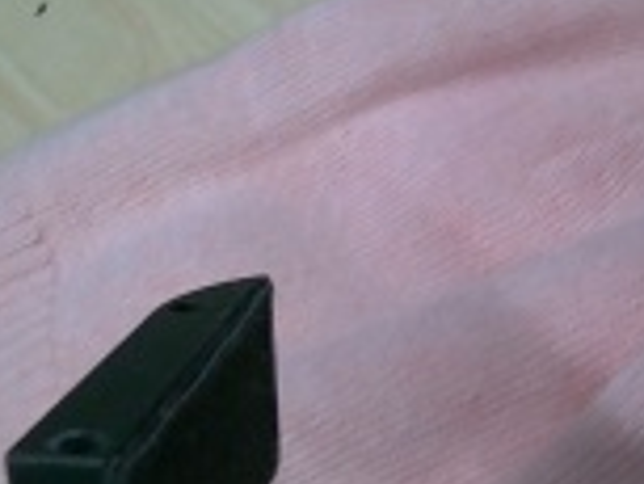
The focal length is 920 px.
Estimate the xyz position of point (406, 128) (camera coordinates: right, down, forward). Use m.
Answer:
(0.017, -0.022, 0.178)

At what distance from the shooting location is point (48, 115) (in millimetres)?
247

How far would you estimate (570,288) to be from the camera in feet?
0.478

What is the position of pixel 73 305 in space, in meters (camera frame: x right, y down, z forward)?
(-0.047, 0.013, 0.192)

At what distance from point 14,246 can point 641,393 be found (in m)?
0.130

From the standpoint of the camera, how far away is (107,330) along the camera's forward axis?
7.35 inches

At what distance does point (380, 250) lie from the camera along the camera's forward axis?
0.172 meters

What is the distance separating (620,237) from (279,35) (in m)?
0.082

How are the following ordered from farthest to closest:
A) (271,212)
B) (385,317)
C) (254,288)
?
1. (271,212)
2. (385,317)
3. (254,288)

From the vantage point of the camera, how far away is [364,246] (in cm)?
17.4

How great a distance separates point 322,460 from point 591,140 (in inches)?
2.87

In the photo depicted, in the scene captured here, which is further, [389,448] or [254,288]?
[389,448]

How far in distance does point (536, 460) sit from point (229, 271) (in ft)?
0.240

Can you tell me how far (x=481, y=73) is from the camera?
0.572ft

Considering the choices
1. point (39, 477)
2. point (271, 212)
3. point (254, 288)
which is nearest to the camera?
point (39, 477)

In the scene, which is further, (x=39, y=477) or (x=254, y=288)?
(x=254, y=288)

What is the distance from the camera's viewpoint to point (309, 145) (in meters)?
0.187

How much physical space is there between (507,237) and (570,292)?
20 mm

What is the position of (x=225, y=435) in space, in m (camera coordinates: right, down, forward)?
(-0.008, 0.017, 0.085)

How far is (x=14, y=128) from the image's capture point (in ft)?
0.816

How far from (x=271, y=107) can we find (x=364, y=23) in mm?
25

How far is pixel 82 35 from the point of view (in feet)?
0.832

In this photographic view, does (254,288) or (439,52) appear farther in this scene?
(439,52)
